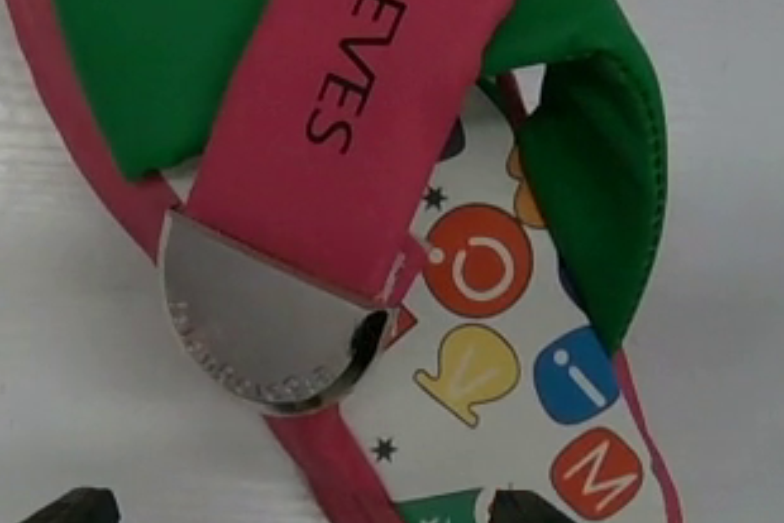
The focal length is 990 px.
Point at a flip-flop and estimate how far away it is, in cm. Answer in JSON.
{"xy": [421, 306], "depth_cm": 23.0}
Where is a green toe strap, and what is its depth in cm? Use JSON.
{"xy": [163, 11], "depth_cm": 19.2}
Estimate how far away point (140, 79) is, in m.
0.196
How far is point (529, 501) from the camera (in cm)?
13.8
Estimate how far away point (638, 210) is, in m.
0.208
